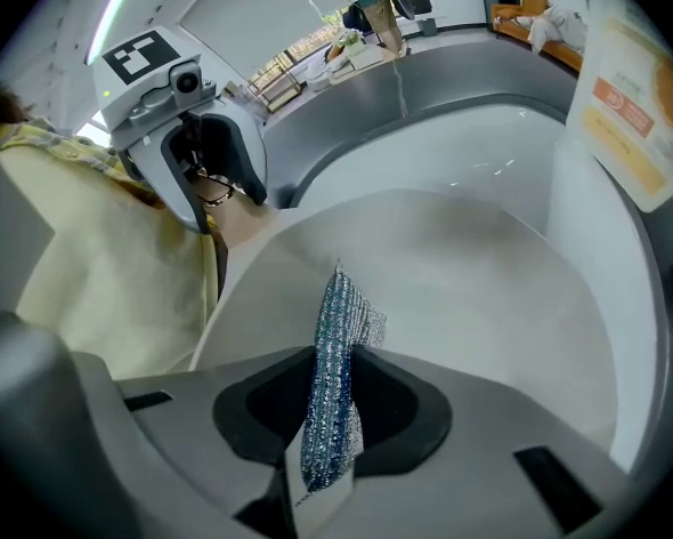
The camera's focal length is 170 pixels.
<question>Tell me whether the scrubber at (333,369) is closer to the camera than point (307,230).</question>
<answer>yes</answer>
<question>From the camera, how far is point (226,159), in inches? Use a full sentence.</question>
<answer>Measured from the camera, point (226,159) is 5.0 inches away.</answer>
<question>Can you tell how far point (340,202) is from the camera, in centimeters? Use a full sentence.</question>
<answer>Along the camera's viewing axis, point (340,202) is 14.0 centimeters out.</answer>
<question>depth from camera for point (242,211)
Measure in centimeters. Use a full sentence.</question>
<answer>Seen from the camera, point (242,211) lies at a depth of 12.7 centimeters.</answer>
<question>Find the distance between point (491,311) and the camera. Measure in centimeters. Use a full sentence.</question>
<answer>Point (491,311) lies at roughly 14.4 centimeters from the camera.</answer>
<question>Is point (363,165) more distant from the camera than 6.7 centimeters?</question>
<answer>yes</answer>
